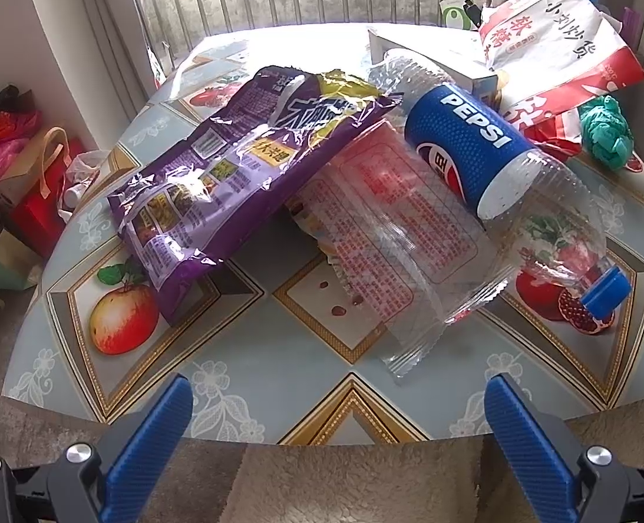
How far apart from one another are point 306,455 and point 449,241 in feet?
0.477

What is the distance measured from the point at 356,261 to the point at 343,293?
0.075 feet

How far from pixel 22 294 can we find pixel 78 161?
1.602ft

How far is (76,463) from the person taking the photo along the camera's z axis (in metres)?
0.060

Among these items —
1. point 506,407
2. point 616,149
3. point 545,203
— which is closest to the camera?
point 506,407

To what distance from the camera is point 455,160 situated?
0.208 m

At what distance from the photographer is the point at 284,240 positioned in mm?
247

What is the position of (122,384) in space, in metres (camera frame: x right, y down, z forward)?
(-0.125, 0.074, 0.190)

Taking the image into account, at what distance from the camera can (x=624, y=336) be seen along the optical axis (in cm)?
18.2

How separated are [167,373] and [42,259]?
111.4 cm

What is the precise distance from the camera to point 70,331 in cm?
21.4

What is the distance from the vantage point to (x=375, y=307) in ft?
0.657

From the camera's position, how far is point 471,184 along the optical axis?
0.667 ft

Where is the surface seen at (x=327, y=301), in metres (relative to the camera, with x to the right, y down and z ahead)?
(0.003, 0.024, 0.216)

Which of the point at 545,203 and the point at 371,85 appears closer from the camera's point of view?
the point at 545,203

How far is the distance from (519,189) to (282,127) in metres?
0.173

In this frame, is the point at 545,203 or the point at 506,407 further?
the point at 545,203

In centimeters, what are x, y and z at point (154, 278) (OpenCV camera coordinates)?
(-10.7, 1.0, 21.4)

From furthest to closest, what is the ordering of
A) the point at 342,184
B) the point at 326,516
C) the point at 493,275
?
1. the point at 342,184
2. the point at 493,275
3. the point at 326,516

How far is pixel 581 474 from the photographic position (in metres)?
0.056

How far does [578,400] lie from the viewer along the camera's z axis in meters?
0.165

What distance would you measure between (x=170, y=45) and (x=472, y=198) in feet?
8.378

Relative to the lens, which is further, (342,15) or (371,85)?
(342,15)
